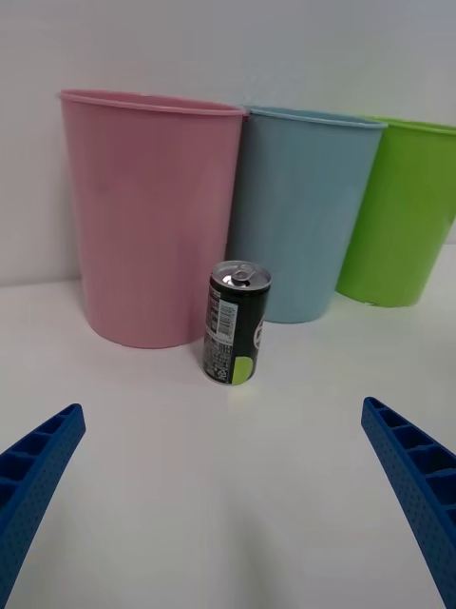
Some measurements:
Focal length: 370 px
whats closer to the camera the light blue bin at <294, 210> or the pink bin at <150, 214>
pink bin
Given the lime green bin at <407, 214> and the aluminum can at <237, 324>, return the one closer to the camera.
aluminum can
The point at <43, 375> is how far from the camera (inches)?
13.2
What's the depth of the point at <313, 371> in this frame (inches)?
14.8
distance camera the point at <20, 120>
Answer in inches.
15.1
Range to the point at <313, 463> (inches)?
10.8
